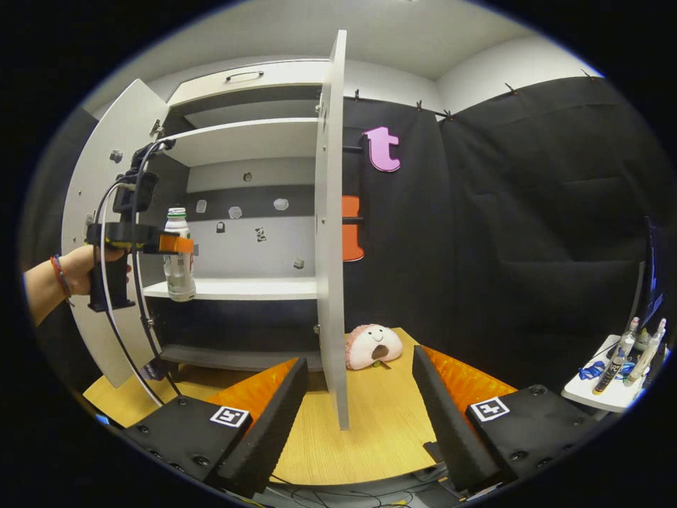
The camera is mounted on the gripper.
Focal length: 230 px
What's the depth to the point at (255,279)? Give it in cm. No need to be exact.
67cm
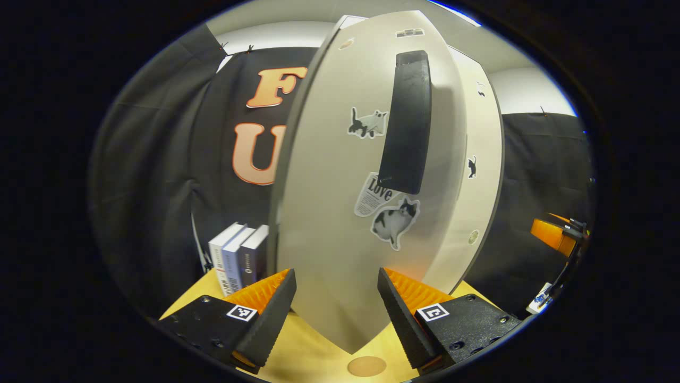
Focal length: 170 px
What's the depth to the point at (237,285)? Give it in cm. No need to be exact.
30cm
